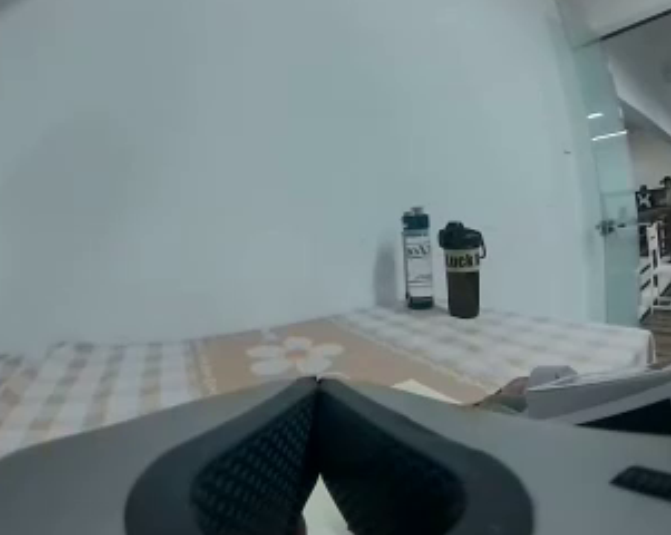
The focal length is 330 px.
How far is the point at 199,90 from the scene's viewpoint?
67.5 centimetres

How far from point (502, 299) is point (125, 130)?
4.348 ft

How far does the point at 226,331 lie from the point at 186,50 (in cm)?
67.6

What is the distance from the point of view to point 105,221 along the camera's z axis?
2.026 feet

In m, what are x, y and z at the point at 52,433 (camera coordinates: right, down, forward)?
(-0.329, 0.212, 0.316)

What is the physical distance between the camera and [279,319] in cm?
81.0

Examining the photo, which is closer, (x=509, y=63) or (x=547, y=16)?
(x=509, y=63)

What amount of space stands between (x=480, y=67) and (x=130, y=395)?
4.891 feet

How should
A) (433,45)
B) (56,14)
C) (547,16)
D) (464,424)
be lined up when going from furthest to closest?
1. (547,16)
2. (433,45)
3. (56,14)
4. (464,424)

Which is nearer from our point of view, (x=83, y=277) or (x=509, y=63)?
(x=83, y=277)

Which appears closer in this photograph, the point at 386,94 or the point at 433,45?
the point at 386,94

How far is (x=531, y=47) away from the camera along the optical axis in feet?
4.406

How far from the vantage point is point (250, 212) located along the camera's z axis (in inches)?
29.86

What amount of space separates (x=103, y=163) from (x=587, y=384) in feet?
2.654

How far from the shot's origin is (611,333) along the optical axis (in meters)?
0.530

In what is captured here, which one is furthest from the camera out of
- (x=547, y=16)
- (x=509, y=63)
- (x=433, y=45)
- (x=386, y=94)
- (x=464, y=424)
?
(x=547, y=16)

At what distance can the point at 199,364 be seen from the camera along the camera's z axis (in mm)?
571

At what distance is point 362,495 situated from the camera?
0.086m

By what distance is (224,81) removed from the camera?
0.699 meters

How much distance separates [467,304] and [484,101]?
878mm

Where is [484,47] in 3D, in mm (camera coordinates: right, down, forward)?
(643, -898, 1153)

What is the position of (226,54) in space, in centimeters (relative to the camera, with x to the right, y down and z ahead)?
(-27.1, -51.7, 69.4)

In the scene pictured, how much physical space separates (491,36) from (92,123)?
1.532 meters
